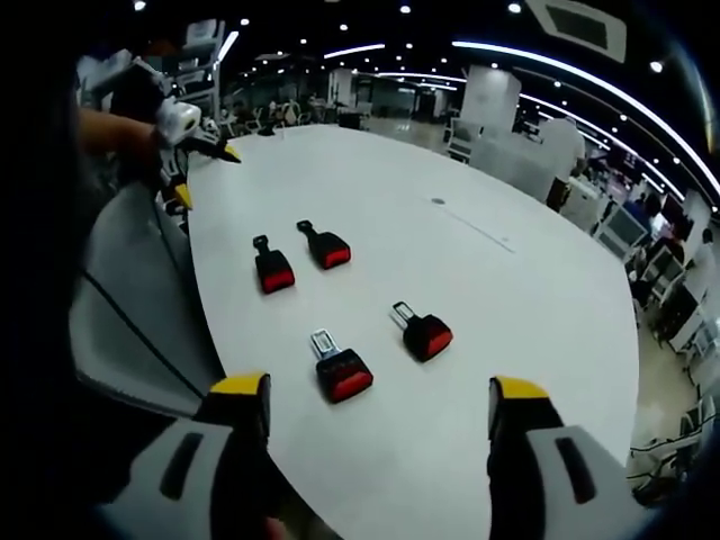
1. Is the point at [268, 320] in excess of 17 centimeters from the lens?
Yes.
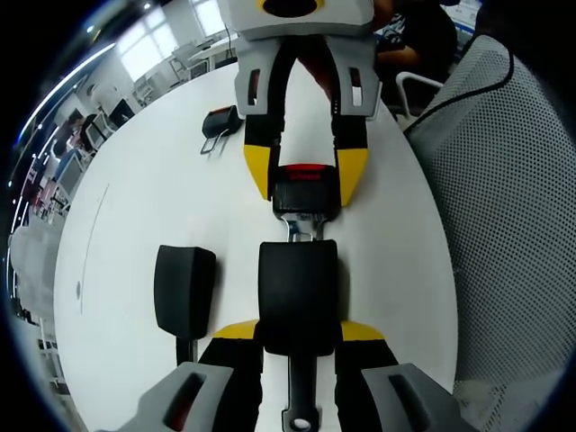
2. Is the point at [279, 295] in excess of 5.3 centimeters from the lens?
Yes.
